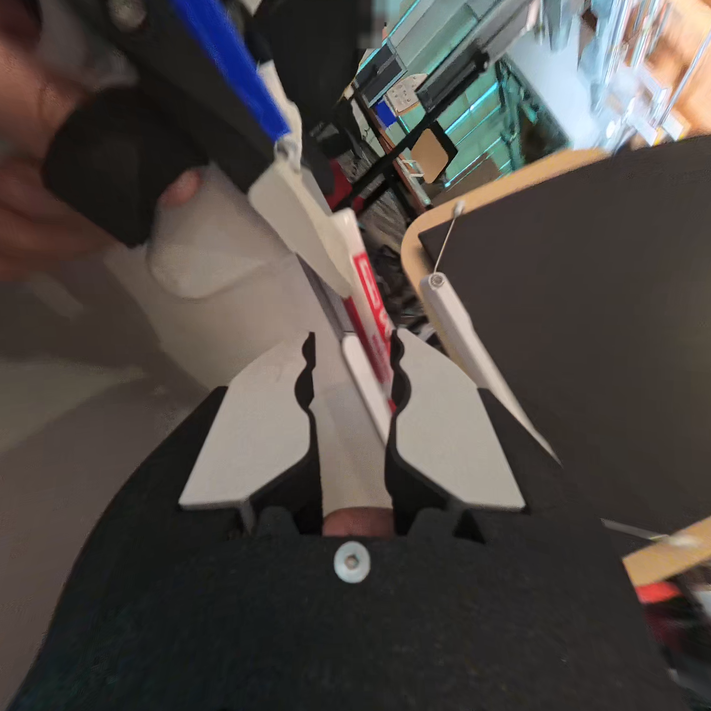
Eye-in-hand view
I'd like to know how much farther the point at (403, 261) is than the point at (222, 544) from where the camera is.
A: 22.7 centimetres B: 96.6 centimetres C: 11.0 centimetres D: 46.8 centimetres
A: 22.7 centimetres
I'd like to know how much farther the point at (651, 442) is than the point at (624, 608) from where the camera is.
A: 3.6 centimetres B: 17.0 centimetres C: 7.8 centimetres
B: 17.0 centimetres
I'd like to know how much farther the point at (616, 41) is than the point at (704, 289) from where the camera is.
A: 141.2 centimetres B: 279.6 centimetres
B: 279.6 centimetres
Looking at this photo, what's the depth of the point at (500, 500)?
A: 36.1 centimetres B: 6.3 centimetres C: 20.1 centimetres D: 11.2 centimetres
B: 6.3 centimetres
